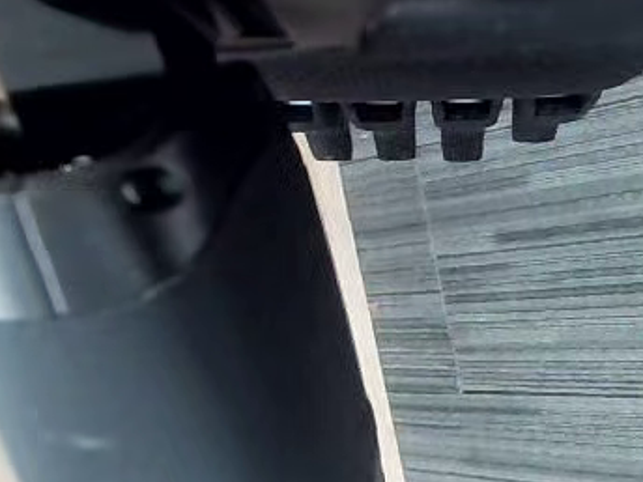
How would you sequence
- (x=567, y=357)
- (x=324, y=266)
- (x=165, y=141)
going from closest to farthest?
(x=165, y=141)
(x=324, y=266)
(x=567, y=357)

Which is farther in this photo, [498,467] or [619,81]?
[498,467]

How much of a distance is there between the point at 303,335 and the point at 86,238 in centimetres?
2.7

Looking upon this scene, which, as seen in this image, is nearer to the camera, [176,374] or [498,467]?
[176,374]

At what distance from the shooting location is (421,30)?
60mm

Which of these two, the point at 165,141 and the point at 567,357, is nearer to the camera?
the point at 165,141

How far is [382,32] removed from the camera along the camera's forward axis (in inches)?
2.39

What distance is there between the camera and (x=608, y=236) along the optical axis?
1.838ft

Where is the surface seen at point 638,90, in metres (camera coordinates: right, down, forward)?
(0.311, -0.149, 0.513)

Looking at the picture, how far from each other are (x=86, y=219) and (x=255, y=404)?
0.026 m

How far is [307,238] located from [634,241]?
576 millimetres

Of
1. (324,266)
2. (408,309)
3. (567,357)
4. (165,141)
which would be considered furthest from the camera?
(408,309)

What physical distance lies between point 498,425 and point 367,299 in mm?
233

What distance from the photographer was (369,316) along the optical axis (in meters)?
0.769

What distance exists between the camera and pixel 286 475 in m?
0.068

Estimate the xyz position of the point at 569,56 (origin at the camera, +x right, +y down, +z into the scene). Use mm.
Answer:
(31, -23, 65)

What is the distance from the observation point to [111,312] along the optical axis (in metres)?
0.055

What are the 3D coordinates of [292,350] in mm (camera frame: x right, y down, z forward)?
(-3, 13, 67)

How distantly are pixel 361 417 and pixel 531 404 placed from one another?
25.59 inches

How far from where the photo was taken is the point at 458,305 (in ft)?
2.249

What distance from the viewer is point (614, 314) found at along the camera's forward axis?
57.6 cm

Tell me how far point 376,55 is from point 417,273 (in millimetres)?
654

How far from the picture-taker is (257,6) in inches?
2.22
